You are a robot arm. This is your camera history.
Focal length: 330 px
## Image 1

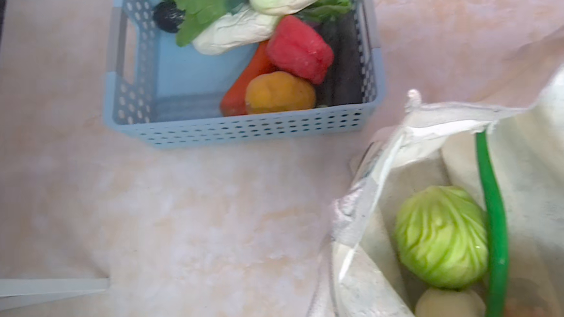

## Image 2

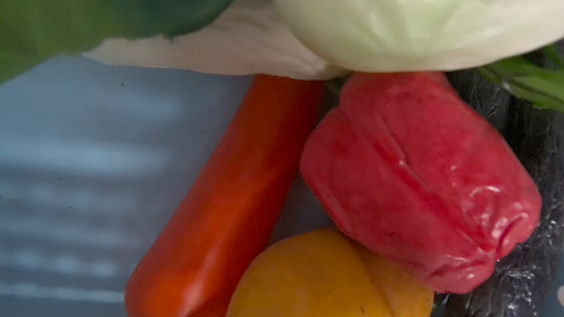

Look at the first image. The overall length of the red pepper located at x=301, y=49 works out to 7.6 cm.
